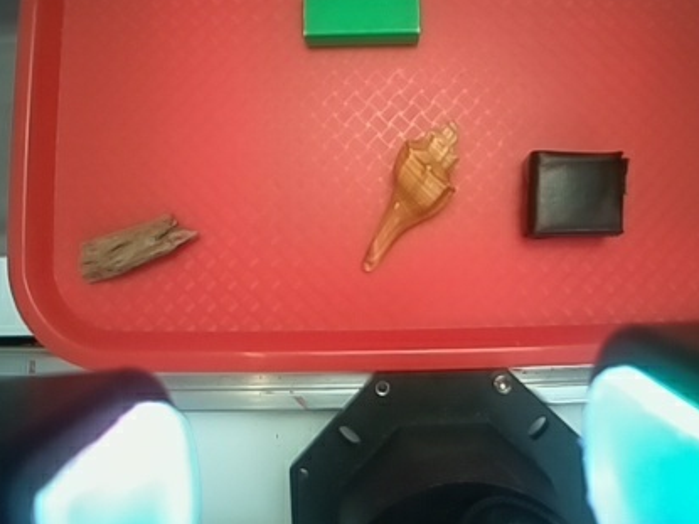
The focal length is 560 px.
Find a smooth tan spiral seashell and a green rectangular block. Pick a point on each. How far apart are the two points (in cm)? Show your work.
Smooth tan spiral seashell: at (415, 194), depth: about 27.0 cm
Green rectangular block: at (359, 14), depth: about 28.9 cm
Difference across the image: about 9.9 cm
Depth difference = 28.9 - 27.0 = 1.9 cm
Total distance = sqrt(difference across the image^2 + depth difference^2) = sqrt(9.9^2 + 1.9^2) = 10.1 cm
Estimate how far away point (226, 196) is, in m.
0.294
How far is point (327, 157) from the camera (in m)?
0.295
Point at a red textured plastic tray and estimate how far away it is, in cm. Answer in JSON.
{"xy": [622, 4], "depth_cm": 30.2}
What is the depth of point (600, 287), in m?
0.290
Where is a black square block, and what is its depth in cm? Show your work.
Position in the image: (576, 191)
Edge pixels: (528, 194), (624, 196)
Apparent span = sqrt((624 - 528)^2 + (196 - 194)^2) = 96 px
Real span: about 5.0 cm
Depth = focal length * real span / apparent span = 560 * 5.0 / 96 = 29.2 cm
